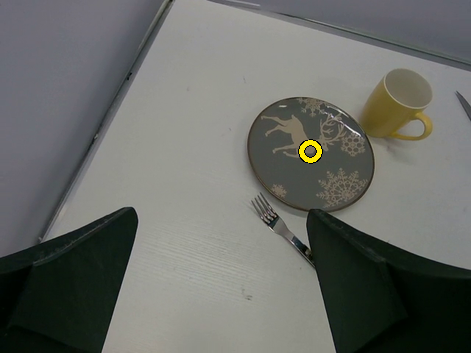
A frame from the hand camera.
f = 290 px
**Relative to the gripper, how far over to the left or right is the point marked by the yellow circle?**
13.5 cm to the right

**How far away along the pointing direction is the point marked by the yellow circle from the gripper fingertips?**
approx. 26.3 cm

